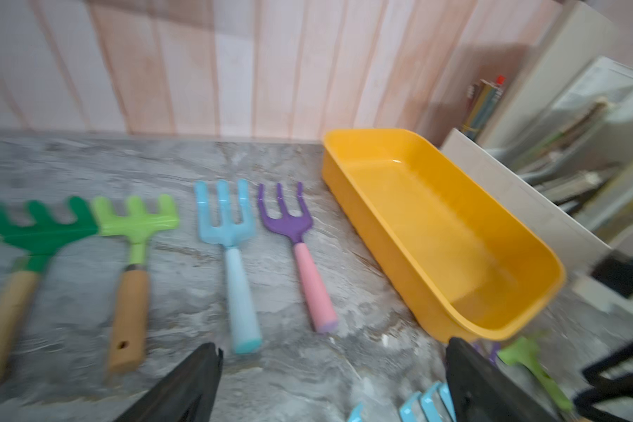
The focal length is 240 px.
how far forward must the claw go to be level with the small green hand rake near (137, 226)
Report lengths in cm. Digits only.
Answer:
16.8
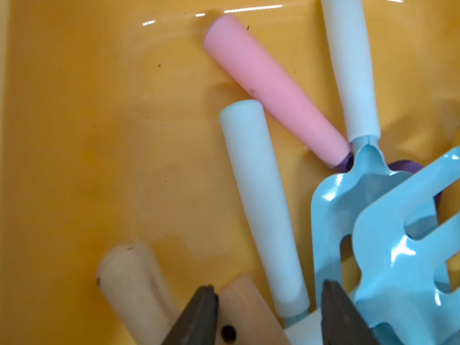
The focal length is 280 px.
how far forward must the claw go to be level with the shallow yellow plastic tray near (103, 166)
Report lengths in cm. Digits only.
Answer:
5.2
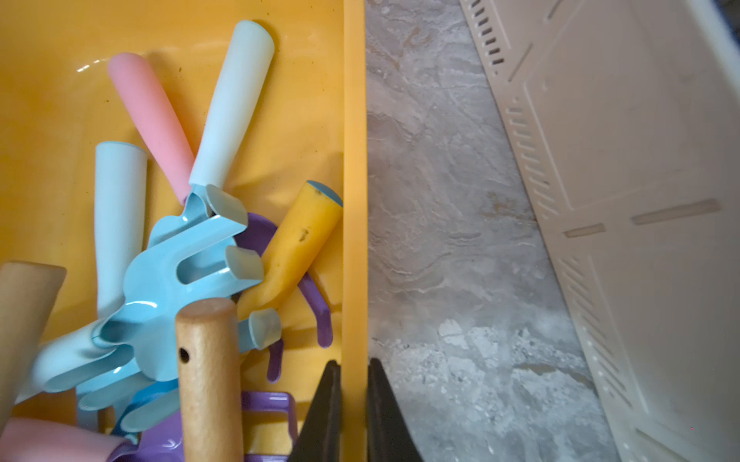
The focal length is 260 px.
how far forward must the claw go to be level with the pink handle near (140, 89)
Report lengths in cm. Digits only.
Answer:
9.8
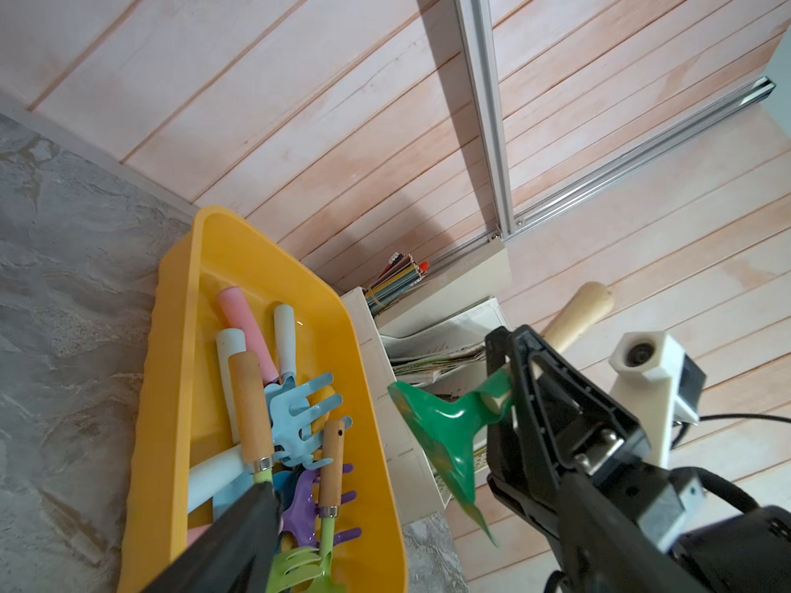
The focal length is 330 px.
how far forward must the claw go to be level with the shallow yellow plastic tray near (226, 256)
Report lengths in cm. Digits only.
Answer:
26.5
